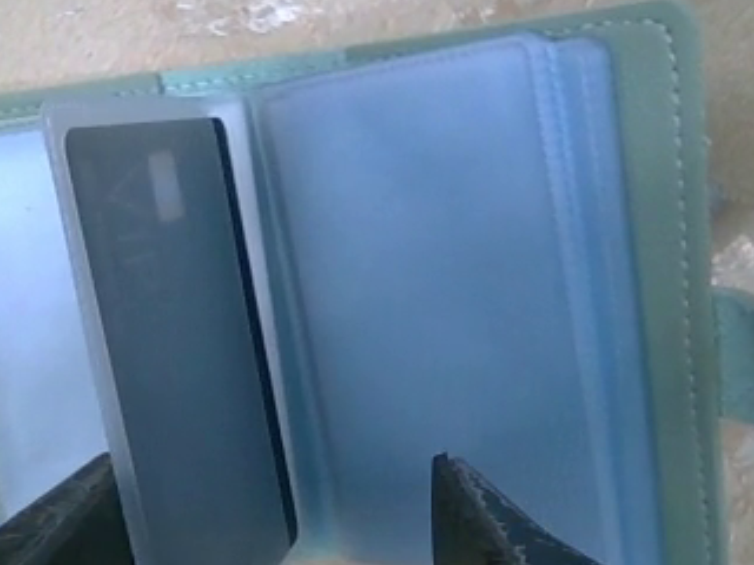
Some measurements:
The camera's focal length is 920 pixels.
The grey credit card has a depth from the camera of 14.7 cm.
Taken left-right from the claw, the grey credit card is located 1.5 cm left.
